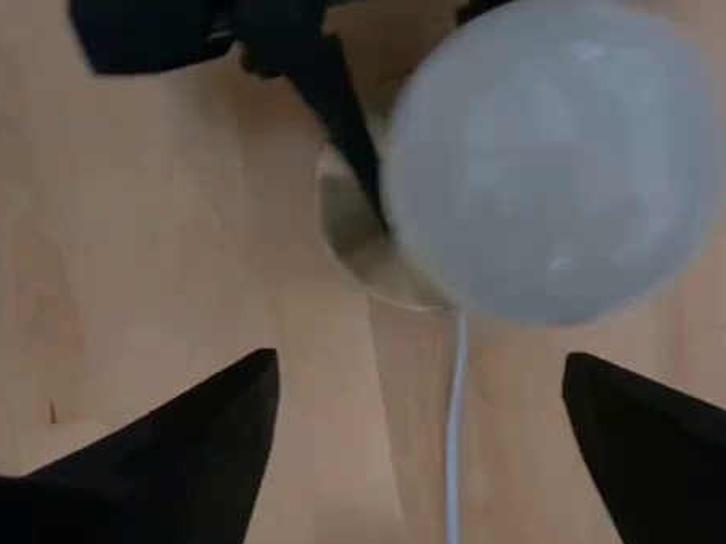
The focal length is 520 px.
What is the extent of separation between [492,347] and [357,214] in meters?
0.089

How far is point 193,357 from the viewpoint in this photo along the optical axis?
242 mm

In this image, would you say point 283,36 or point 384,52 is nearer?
point 283,36

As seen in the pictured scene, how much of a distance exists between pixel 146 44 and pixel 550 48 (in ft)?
0.351

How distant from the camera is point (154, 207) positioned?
0.755 feet

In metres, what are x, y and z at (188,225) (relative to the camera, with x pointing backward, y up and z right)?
(-0.232, 0.020, -0.077)

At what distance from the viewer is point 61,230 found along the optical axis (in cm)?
23.1

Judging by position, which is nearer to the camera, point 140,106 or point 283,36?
point 283,36

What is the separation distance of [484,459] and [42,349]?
8.44 inches

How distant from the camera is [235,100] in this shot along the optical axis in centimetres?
22.4

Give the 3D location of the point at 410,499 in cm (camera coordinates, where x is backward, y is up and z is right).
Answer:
(-25.7, -11.3, 2.3)

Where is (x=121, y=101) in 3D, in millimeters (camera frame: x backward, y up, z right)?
(-223, 72, -103)

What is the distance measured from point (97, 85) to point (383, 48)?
4.80 inches

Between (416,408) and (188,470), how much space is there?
19.2 cm

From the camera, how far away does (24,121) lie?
223 millimetres

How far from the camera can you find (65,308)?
0.236 metres

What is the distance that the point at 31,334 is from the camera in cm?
23.8

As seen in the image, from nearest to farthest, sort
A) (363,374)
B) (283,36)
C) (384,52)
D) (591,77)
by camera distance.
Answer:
(591,77), (283,36), (384,52), (363,374)

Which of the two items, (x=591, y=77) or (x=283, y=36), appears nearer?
(x=591, y=77)

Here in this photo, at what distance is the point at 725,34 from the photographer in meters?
0.224

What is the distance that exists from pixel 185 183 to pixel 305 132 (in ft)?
0.187

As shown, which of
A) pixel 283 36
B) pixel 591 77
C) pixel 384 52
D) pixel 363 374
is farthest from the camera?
pixel 363 374

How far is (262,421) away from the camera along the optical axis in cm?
9.4
